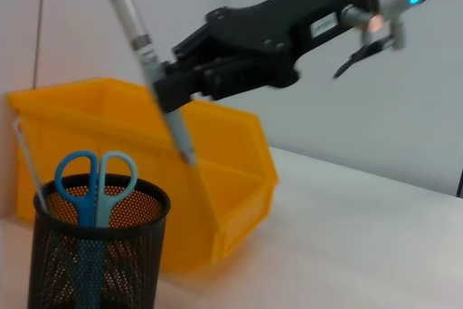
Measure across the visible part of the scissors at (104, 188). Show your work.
Real size ≈ 4.7 cm
Edges: (57, 188), (133, 188)
Apparent size = 133 - 57 = 76 px
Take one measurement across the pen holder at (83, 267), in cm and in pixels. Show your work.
Real size ≈ 7.5 cm
Edges: (33, 244), (162, 244)
Apparent size = 162 - 33 = 129 px
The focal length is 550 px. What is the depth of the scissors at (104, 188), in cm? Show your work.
Distance from the camera = focal length · real size / apparent size = 550 · 4.7 / 76 = 34.0 cm
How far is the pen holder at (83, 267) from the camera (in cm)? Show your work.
Distance from the camera = focal length · real size / apparent size = 550 · 7.5 / 129 = 32.0 cm
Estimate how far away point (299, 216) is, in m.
0.618
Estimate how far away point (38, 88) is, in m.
0.523
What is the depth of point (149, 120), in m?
0.582
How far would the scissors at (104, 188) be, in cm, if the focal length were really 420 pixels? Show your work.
Distance from the camera = focal length · real size / apparent size = 420 · 4.7 / 76 = 26.0 cm
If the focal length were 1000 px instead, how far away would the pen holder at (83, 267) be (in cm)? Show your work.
Distance from the camera = focal length · real size / apparent size = 1000 · 7.5 / 129 = 58.1 cm
